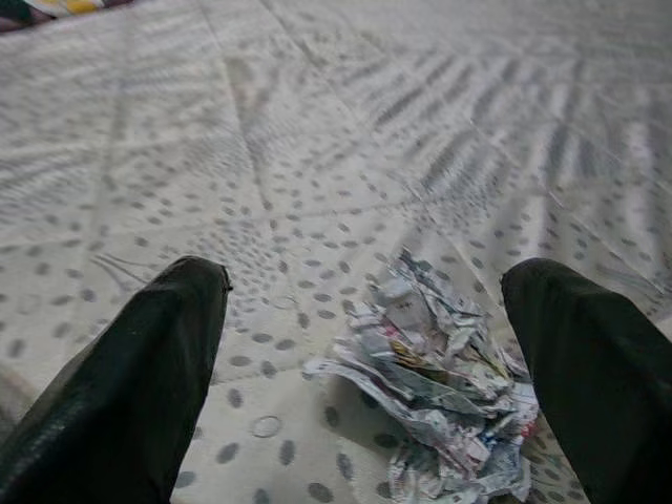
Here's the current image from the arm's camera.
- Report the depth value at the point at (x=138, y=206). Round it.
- 0.26 m.
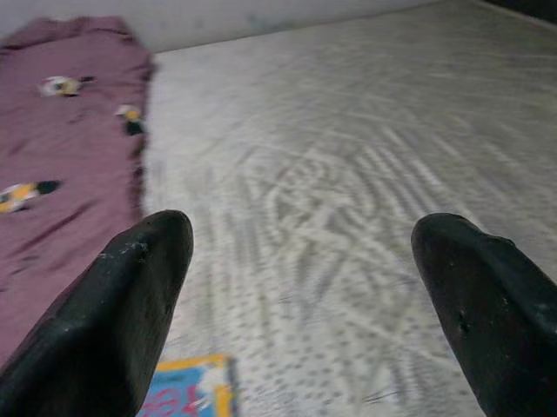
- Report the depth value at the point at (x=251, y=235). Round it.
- 0.55 m.
